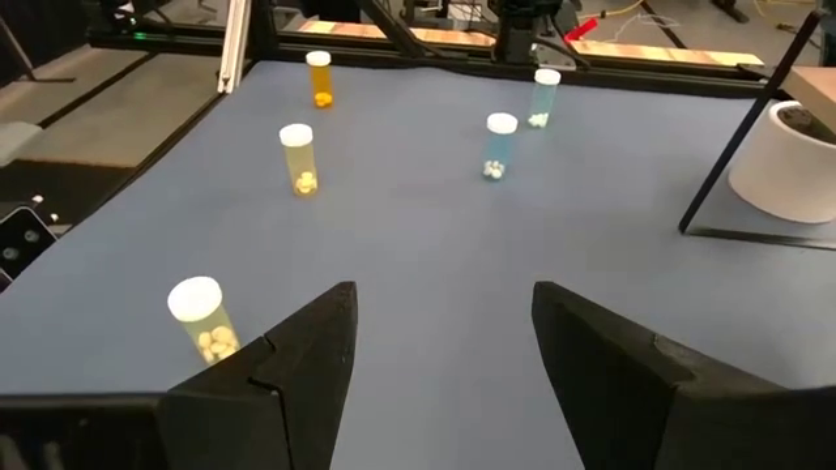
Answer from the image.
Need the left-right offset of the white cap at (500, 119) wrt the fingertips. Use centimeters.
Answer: right: 7 cm
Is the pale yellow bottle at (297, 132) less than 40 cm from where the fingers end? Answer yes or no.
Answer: yes
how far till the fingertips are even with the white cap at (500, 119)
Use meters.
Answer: 0.30 m
